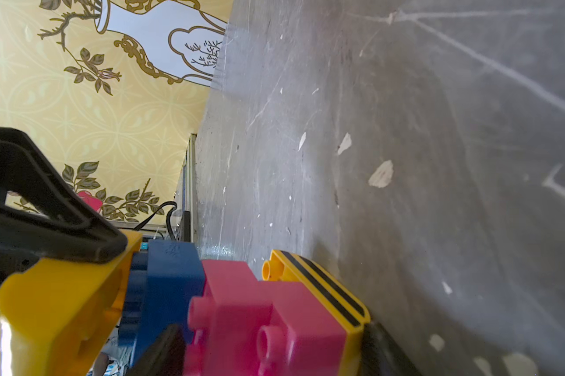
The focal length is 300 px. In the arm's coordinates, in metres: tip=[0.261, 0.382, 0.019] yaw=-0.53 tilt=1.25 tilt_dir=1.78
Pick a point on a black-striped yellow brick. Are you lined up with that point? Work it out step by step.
Black-striped yellow brick: at (323, 294)
Going straight down, the gripper lands at: (272, 339)
Offset right in the picture ~ 0.012 m
Offset up in the picture ~ 0.014 m
Picture right, in the arm's axes = (cos(yaw), sin(yaw)) = (cos(-0.53), sin(-0.53)) = (0.863, -0.506)
Picture up, in the arm's axes = (-sin(yaw), cos(yaw)) = (0.506, 0.863)
Move = offset right * picture right + offset up * picture up = 0.012 * (0.863, -0.506) + 0.014 * (0.506, 0.863) = (0.017, 0.006) m
Goal = tip + move = (0.261, 0.382) + (0.017, 0.006) = (0.278, 0.388) m
Length of the move = sqrt(0.017**2 + 0.006**2) = 0.018 m
Lined up (within 0.02 m)? 0.018 < 0.02, so yes
